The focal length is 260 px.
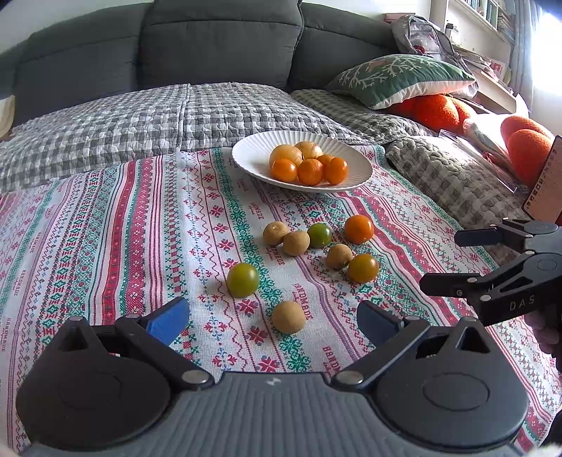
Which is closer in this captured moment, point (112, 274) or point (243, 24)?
point (112, 274)

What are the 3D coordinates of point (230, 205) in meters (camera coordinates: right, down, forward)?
(-0.052, -0.043, 0.315)

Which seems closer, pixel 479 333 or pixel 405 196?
pixel 479 333

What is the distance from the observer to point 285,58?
0.79 metres

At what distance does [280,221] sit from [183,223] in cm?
11.3

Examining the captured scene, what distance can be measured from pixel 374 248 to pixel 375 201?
0.309 feet

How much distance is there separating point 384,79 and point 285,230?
0.55 metres

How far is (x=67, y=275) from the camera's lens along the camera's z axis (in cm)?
21.3

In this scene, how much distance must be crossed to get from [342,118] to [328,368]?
1.964 ft

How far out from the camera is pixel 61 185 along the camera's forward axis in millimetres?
325

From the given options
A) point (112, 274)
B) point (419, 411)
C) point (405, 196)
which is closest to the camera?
point (419, 411)

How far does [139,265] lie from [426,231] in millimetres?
356

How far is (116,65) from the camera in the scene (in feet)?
2.13

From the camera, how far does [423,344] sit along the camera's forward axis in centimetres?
7.8

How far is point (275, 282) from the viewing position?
24.2 cm

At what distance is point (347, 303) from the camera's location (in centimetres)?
22.9

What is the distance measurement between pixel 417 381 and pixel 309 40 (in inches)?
42.60

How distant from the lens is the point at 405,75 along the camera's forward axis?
506mm

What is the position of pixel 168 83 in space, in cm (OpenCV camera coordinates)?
(-36.4, -54.8, 73.8)

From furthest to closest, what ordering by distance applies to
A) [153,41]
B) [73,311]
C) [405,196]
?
[153,41], [405,196], [73,311]

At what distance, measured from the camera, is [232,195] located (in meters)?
0.35

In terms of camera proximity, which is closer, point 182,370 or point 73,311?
point 182,370

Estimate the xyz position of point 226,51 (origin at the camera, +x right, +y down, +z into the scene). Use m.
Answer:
(-0.162, -0.649, 0.717)
